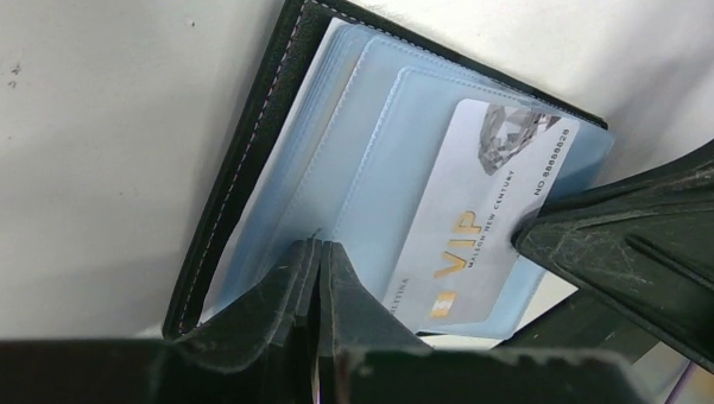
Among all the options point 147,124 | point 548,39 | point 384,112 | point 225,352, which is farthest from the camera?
point 548,39

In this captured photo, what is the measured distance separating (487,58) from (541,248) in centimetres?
6.8

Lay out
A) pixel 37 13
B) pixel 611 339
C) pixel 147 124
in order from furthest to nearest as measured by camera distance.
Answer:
pixel 611 339 > pixel 147 124 > pixel 37 13

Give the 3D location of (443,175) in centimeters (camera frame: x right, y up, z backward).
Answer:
(2.6, 0.8, -15.7)

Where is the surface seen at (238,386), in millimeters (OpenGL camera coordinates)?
(-10, -15, -43)

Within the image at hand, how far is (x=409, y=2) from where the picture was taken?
0.14 metres

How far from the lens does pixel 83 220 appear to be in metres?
0.12

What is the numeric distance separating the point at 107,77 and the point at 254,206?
0.05 metres

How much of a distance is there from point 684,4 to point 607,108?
52 mm

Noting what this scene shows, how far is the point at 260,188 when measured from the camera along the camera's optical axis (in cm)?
13.1

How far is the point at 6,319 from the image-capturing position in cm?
11.6

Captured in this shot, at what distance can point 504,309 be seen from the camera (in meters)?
0.21

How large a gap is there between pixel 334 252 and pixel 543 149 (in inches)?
3.40

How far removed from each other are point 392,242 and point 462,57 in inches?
2.32

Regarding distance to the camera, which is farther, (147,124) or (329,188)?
(329,188)

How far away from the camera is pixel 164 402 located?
1.35 inches

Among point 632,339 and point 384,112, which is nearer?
point 384,112

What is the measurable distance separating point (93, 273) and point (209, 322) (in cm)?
5.6

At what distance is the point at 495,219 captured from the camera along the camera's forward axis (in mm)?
178

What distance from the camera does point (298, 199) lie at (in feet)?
0.45

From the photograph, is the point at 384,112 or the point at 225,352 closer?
the point at 225,352

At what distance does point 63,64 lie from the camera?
98mm

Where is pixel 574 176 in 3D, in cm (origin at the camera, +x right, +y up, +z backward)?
(8.1, 1.0, -19.5)
